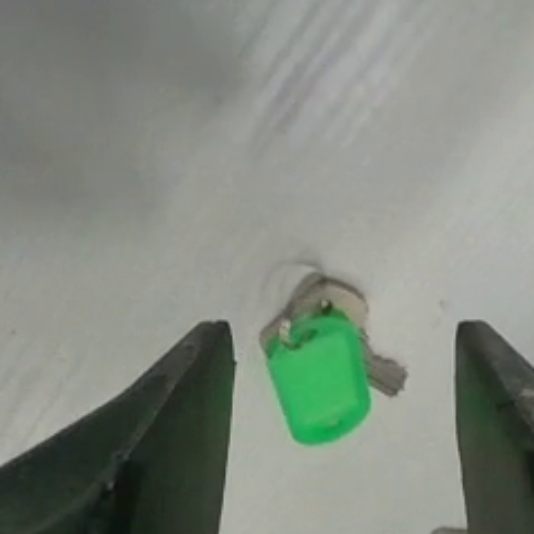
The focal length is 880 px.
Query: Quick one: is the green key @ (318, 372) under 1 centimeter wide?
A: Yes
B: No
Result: B
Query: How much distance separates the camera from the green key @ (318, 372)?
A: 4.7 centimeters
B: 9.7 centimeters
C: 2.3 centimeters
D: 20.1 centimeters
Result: D
